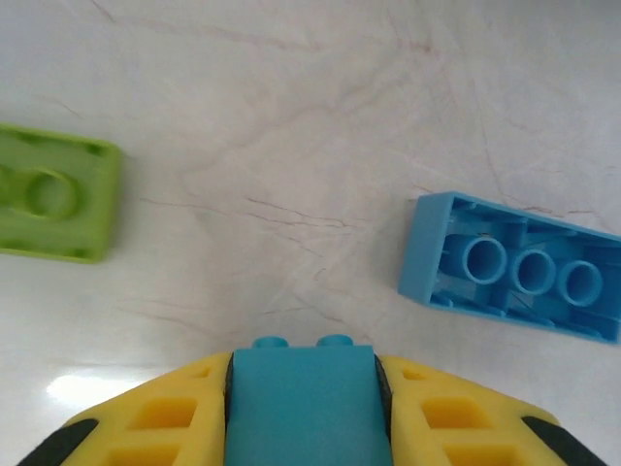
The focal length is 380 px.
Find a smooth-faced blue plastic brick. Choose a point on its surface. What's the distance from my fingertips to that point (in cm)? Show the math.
Where the fingertips would meet: pixel (308, 378), depth ≈ 9.3 cm
Smooth-faced blue plastic brick: pixel (307, 403), depth ≈ 7.6 cm
Ahead = object depth − fingertip depth = 7.6 − 9.3 = -1.7 cm
Right of the fingertips ≈ 0.0 cm
Down from the fingertips ≈ -0.1 cm
Straight-line distance = √(ahead² + right² + down²) = √((-1.7)² + 0.0² + (-0.1)²) = 1.7 cm
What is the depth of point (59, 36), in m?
0.105
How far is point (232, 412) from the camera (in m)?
0.064
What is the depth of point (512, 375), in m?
0.132
